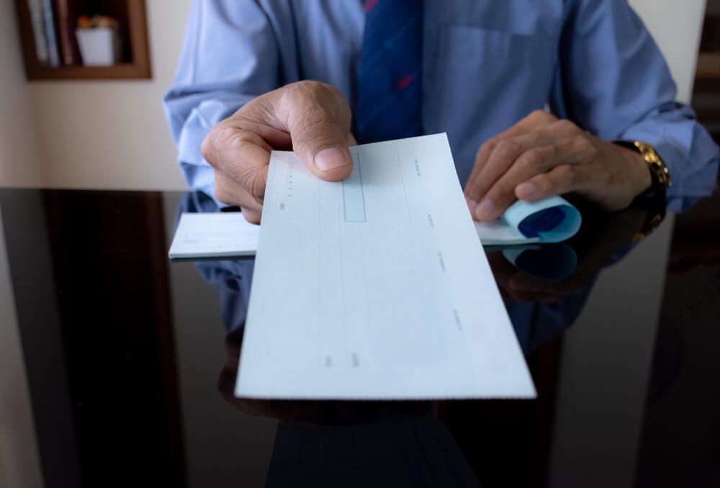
Between the gold wristwatch at (653, 165) and the spot at (518, 185), what's the distance?
=> 189 mm.
The spot at (518, 185) or the spot at (204, 58), which one's closer?
=> The spot at (518, 185).
What's the range from the camera to the gold wristwatch?
=> 628 mm.
How far does the spot at (443, 346) lie from the point of view of this shot?
=> 335 mm.
What's the z-distance of the spot at (343, 331) from the camera?
=> 337 mm.
I'm wondering how far the spot at (204, 58) is from the spot at (343, 331).
=> 454 mm.
